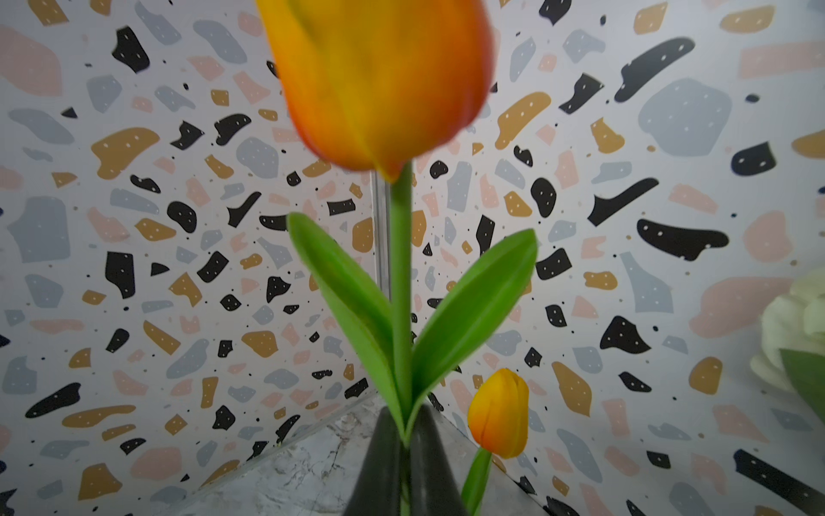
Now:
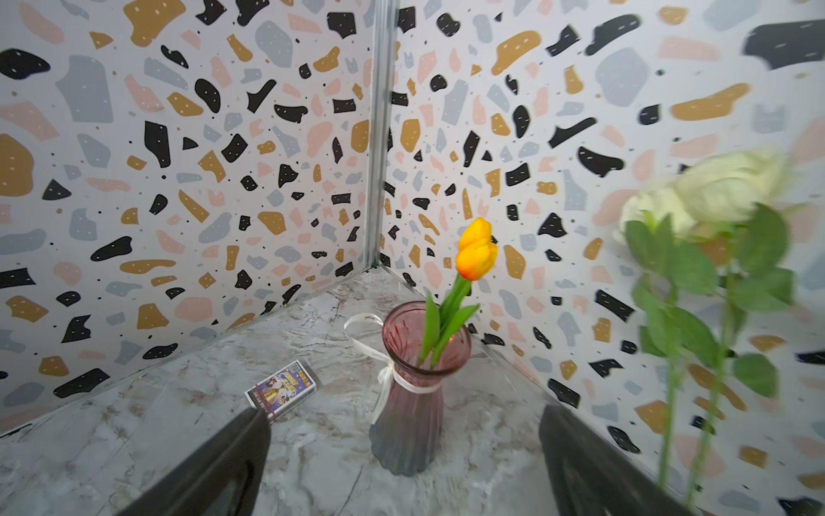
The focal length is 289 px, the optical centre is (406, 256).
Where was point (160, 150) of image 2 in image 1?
[123, 280]
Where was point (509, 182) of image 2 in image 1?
[543, 275]
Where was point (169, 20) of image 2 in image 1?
[141, 151]
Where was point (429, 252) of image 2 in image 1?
[455, 366]
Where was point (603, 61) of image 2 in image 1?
[646, 104]
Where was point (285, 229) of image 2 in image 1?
[277, 349]
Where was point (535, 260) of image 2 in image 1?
[606, 388]
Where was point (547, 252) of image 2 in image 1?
[622, 376]
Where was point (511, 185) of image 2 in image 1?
[546, 278]
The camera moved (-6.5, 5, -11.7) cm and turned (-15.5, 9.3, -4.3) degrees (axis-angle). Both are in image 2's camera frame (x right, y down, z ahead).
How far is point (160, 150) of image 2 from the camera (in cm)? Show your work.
Match in image 1: (123, 280)
Lens distortion: small
Corrected for the turn = (123, 280) rotated by (15.5, -9.3, 4.3) degrees = (4, 169)
Shift in x = 4 - 160 = -156 px
Pixels from centre = 4 - 406 = -402 px
Depth = (focal length * move right - pixels from centre * move ahead) / shift = (289 * (-6.5) - (-402) * (-11.7)) / (-156) = (-1878.5 - 4703.4) / (-156) = -6581.9 / (-156) = 42.2 cm
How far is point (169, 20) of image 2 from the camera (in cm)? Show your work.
Match in image 1: (141, 151)
Lens distortion: small, but non-square pixels can throw off triangulation
Depth ~ 37.6 cm
